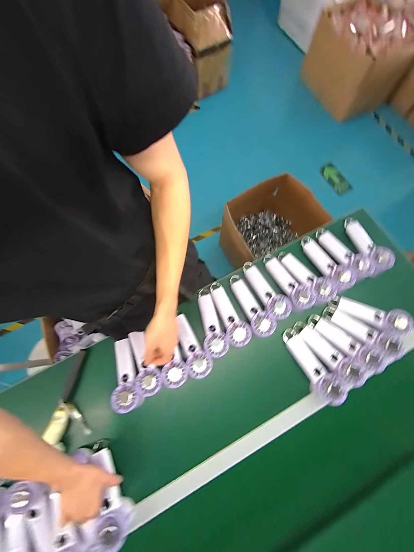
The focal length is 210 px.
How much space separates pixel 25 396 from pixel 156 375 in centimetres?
35.0

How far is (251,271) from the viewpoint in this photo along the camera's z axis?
654mm

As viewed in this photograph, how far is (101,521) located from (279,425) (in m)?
0.464

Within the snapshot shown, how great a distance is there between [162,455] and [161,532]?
113.3 centimetres

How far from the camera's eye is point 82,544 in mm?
468

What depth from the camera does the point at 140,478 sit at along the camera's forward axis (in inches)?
20.39

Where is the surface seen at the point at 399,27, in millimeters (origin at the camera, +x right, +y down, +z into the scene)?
(1510, -1953, 1627)

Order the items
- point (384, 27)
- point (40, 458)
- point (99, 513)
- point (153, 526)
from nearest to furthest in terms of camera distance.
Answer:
point (40, 458) < point (99, 513) < point (153, 526) < point (384, 27)

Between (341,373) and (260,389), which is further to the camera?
(260,389)

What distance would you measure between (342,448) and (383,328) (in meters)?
0.507

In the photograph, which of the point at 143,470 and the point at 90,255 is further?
the point at 143,470

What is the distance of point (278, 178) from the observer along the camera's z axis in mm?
1194

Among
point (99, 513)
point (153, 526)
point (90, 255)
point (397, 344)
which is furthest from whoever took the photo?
point (153, 526)

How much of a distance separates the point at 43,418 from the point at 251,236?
4.236ft

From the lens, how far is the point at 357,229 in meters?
0.688

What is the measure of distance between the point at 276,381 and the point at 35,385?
0.672 metres

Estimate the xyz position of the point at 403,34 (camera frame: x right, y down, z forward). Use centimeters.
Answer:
(154.4, -189.5, 162.5)

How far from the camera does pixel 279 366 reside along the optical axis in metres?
0.639

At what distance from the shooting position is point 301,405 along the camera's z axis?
55.8 centimetres

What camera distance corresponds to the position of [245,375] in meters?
0.667

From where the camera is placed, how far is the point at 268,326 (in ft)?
1.827

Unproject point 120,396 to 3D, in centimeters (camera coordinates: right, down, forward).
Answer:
(-21.6, 30.1, 51.7)

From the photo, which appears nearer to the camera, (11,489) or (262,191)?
(11,489)
